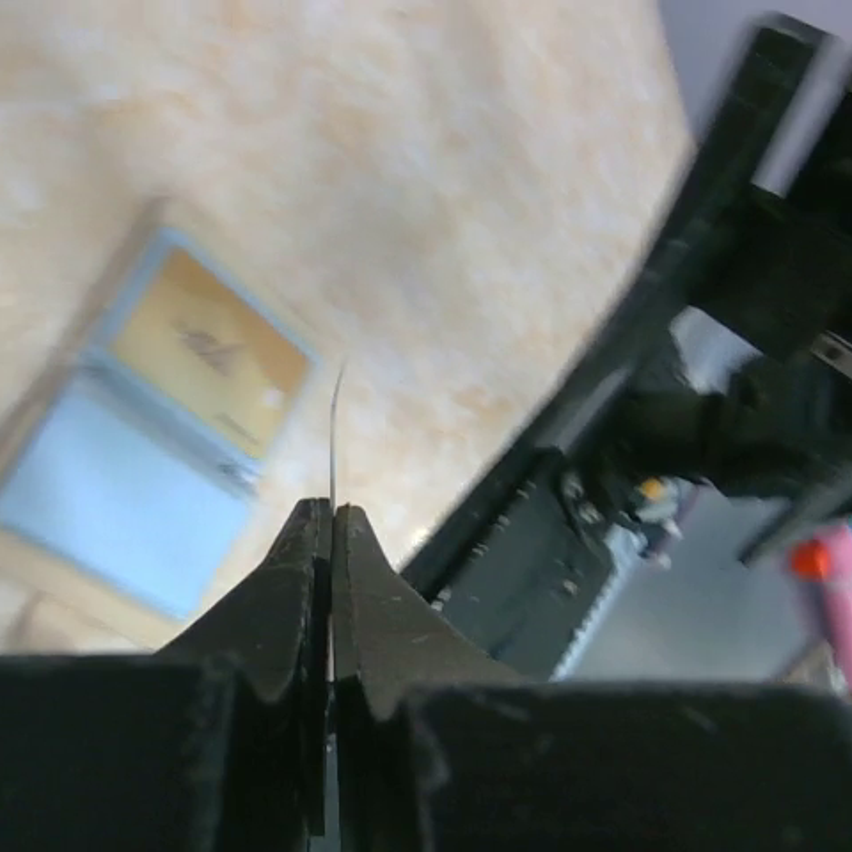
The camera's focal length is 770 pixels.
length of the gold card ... 8 cm
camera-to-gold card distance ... 32 cm
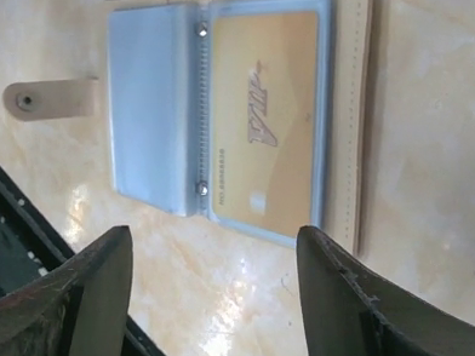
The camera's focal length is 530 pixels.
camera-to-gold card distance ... 20 cm
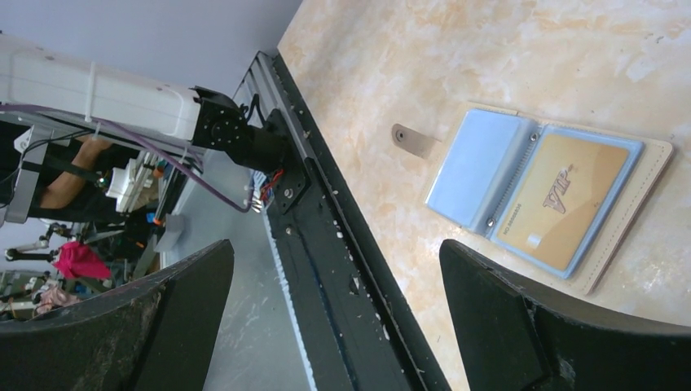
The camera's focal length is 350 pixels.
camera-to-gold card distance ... 23 cm
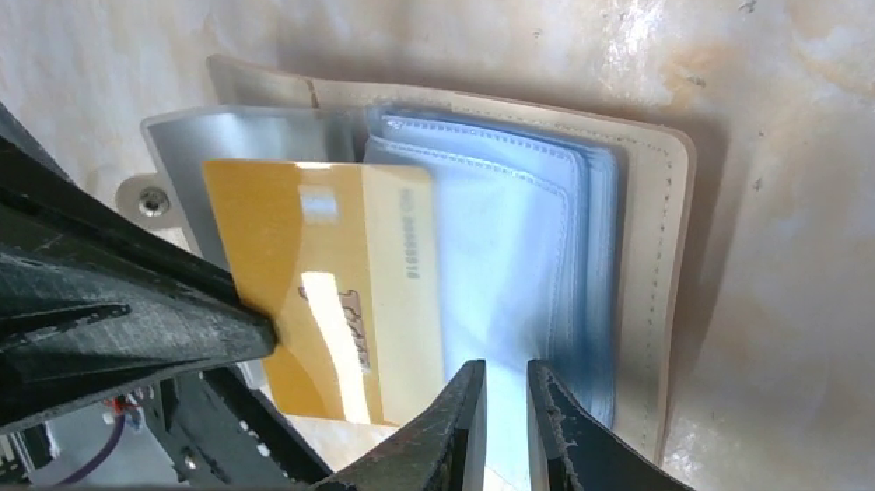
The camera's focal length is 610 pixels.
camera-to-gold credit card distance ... 15 cm
